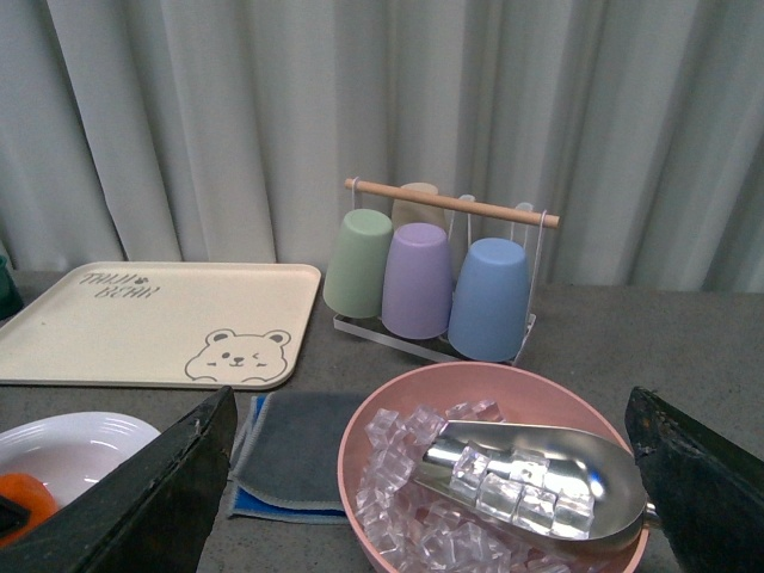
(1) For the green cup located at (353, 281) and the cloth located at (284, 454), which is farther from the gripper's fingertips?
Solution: green cup
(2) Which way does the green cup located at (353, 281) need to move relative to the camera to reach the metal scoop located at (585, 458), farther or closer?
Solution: closer
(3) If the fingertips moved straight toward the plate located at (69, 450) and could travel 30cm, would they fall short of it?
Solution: yes
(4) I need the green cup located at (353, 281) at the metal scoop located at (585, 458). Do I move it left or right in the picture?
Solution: right
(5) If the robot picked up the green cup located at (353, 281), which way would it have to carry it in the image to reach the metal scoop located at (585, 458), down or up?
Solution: down
